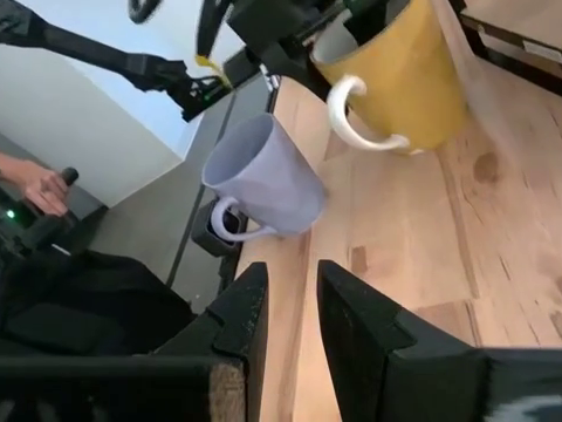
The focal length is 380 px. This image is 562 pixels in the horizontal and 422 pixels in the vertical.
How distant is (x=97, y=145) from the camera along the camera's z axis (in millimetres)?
3228

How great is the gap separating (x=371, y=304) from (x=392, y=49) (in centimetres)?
23.1

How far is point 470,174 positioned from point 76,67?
3178mm

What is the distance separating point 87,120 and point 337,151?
3.207 meters

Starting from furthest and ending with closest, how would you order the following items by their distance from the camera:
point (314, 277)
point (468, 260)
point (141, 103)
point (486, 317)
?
point (141, 103) > point (314, 277) > point (468, 260) > point (486, 317)

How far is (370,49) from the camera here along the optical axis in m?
0.260

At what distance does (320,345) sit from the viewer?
0.945ft

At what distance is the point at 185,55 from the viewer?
308.8 centimetres

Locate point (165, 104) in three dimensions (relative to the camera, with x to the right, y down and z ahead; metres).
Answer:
(-1.037, -0.949, 3.335)

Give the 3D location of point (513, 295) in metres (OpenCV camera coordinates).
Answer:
(0.134, 0.049, 0.228)

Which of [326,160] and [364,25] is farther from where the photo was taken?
[326,160]

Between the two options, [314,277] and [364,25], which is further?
[314,277]

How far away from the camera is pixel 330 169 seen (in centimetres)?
41.0

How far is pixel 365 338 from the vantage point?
7.0 cm

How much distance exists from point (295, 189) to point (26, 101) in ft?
11.166

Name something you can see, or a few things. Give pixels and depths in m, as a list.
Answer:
- yellow mug [408, 70]: 0.273 m

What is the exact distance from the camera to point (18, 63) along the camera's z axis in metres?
2.705

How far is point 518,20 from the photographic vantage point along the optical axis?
0.295 metres
